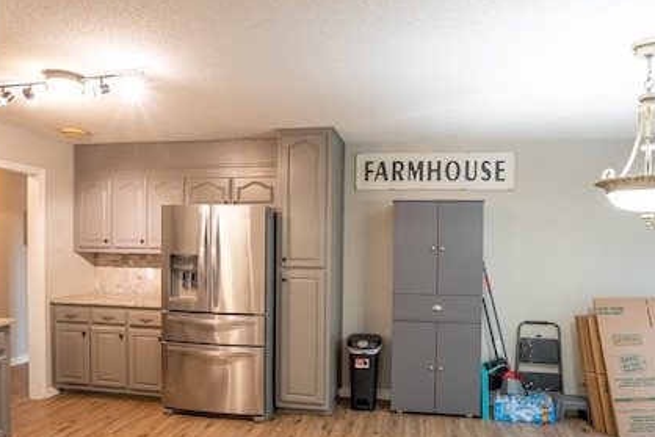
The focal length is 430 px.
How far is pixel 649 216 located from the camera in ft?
12.4

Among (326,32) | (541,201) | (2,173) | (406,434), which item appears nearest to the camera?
(326,32)

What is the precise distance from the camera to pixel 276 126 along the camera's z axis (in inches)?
145

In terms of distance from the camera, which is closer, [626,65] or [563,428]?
[626,65]

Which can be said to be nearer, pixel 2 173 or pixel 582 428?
pixel 582 428

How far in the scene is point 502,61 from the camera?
92.7 inches

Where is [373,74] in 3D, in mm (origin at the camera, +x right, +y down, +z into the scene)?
(269, -821, 2553)

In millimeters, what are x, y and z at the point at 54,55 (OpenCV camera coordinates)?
(-1453, -856, 2382)

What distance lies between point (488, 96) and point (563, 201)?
5.45 ft

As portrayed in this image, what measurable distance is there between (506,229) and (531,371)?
132cm

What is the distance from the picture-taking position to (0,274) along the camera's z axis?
5.06 m

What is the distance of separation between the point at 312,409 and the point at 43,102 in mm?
3153

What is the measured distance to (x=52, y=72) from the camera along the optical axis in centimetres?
256

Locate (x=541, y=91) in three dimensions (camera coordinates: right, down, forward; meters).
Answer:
(1.36, -0.79, 2.78)

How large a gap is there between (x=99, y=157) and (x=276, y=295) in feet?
7.62

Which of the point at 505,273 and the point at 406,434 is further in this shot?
the point at 505,273

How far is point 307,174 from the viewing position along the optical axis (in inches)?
146

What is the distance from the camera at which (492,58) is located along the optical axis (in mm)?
2313

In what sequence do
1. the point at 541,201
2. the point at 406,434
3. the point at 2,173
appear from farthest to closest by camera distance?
1. the point at 2,173
2. the point at 541,201
3. the point at 406,434

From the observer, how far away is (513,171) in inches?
157

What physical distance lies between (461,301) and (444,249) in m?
0.47

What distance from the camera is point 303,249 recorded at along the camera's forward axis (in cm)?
370

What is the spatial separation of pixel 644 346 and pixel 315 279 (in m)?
2.79
